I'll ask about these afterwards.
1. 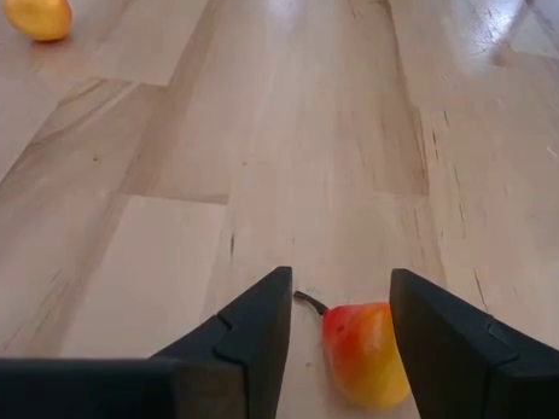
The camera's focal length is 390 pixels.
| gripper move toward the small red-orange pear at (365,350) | 0.5 centimeters right / 2.0 centimeters down / 0.5 centimeters back |
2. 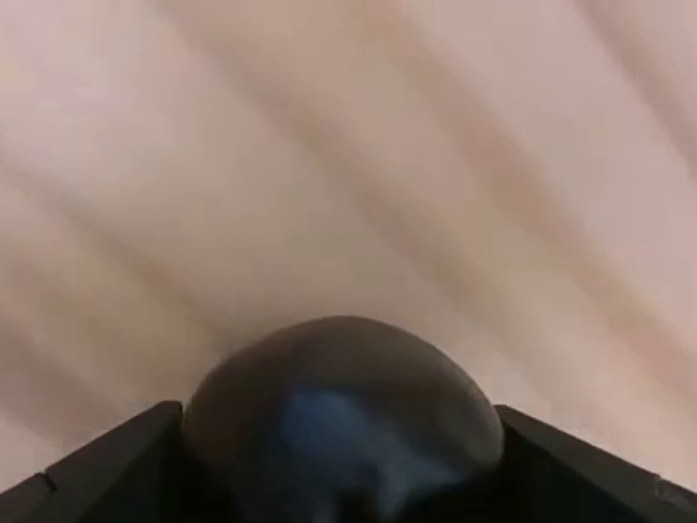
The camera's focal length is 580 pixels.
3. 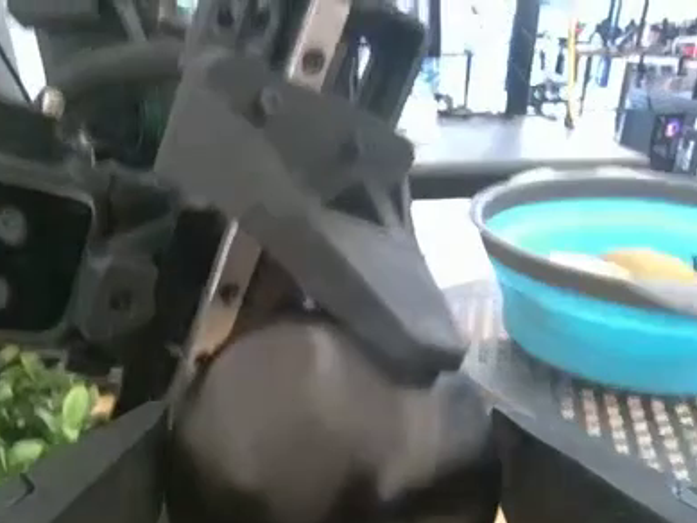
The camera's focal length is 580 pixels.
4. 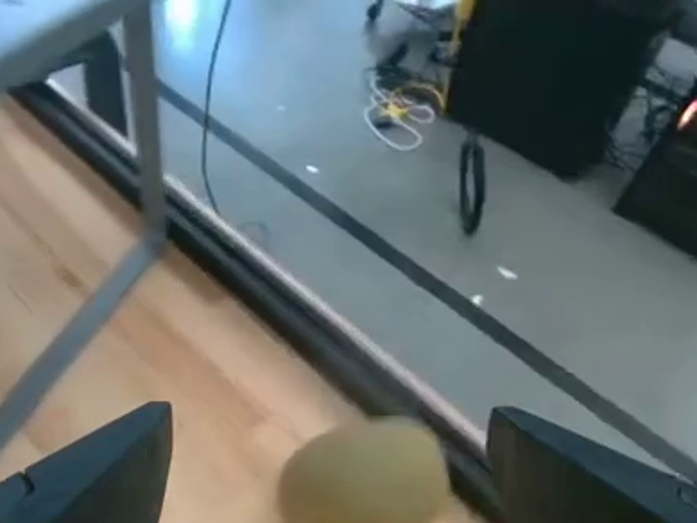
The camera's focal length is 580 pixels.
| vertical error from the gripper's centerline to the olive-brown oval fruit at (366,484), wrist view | 8.2 centimeters down |
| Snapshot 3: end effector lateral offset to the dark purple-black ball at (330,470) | 0.5 centimeters left |
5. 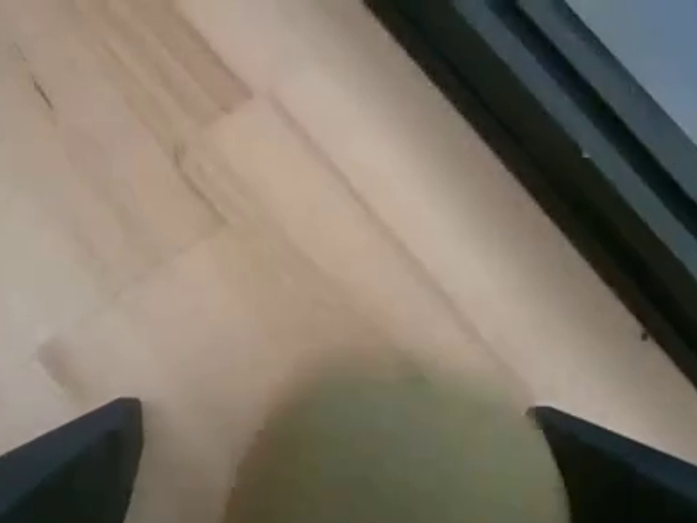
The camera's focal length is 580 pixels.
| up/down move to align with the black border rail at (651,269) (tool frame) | 2.4 centimeters up |
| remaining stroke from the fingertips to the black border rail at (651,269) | 2.2 centimeters |
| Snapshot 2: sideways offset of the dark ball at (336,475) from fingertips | 0.4 centimeters left |
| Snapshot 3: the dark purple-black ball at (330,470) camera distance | 7.8 centimeters |
